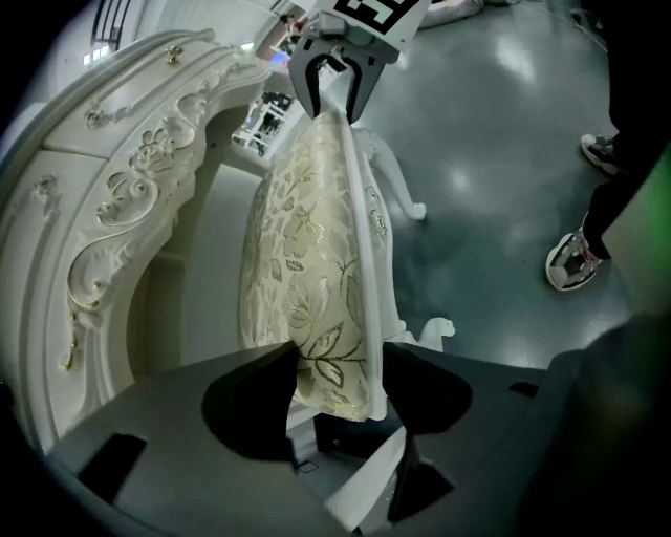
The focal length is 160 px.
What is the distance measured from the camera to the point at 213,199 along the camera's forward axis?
444mm

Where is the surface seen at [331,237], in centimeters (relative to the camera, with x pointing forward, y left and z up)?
(9.8, 0.4, 1.8)

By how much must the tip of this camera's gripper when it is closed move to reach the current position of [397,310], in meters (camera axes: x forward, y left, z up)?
(0.375, -0.186, -0.093)

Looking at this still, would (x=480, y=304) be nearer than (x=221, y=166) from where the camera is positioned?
Yes

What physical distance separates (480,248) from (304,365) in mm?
484

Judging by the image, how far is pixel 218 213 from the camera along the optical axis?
18.19 inches

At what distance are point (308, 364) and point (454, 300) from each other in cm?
44.4

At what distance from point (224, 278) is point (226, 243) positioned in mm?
122

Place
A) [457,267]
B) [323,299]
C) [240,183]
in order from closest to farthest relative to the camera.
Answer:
[323,299], [457,267], [240,183]

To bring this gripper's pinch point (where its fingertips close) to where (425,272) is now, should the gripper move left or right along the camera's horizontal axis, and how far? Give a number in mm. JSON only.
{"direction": "right", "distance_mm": 256}

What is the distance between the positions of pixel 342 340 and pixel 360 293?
29mm

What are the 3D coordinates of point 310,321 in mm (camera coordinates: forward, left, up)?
(90, 16, -33)

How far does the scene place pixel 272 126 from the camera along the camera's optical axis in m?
3.707

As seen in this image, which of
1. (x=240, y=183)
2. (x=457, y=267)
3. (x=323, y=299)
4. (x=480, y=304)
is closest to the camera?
(x=323, y=299)

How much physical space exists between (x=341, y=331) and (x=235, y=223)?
60.7 cm

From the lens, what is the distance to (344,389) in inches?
3.07

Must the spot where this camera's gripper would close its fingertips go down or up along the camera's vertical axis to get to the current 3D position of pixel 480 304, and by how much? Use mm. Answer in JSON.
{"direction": "down", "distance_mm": 47}

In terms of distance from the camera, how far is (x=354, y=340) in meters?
0.085

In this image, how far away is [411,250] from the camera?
1.593ft

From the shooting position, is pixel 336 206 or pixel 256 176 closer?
pixel 336 206

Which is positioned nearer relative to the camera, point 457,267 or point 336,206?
point 336,206

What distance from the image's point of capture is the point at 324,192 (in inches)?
4.19

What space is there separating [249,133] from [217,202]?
17.737 feet

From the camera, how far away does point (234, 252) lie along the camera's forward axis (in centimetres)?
50.4

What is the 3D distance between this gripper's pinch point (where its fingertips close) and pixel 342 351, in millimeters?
29

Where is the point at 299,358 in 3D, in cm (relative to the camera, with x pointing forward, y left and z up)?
(8.7, 2.3, -5.6)

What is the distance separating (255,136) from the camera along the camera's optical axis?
12.373 feet
